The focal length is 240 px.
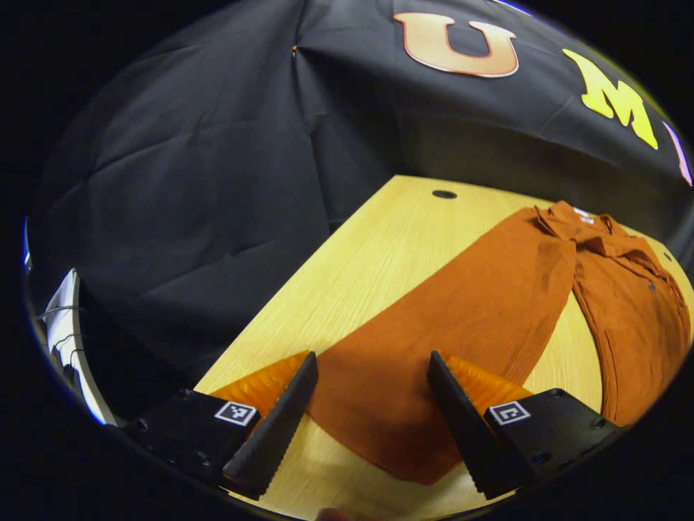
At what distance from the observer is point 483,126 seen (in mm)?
355

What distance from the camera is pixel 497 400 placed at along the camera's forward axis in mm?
68

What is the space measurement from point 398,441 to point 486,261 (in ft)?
0.683

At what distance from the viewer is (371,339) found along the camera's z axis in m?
0.156

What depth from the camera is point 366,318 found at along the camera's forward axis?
17.5 centimetres

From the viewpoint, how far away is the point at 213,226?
0.457 m

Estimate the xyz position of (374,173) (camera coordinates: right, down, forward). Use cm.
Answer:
(6.5, -26.0, 56.4)

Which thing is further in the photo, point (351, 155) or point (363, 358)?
point (351, 155)

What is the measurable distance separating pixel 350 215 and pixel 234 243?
315 mm

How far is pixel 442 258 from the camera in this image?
231mm

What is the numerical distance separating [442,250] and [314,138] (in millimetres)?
451

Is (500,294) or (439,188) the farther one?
(439,188)

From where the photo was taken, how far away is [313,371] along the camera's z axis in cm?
12.6

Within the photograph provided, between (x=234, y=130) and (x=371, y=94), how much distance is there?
318mm

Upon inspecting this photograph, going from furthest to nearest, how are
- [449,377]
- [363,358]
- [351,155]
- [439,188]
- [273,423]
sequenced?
[351,155], [439,188], [363,358], [449,377], [273,423]

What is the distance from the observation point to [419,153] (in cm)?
48.3

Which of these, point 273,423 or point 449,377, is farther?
point 449,377

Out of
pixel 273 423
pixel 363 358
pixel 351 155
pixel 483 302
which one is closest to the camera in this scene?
pixel 273 423

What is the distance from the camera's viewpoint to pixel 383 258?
0.790ft

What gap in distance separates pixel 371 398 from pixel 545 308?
174 mm

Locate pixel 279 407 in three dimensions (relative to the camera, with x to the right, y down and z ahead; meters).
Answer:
(-0.032, 0.072, 0.079)

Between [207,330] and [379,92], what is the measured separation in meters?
0.815

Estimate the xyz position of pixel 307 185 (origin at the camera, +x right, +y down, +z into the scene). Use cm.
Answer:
(-10.0, -20.6, 53.3)
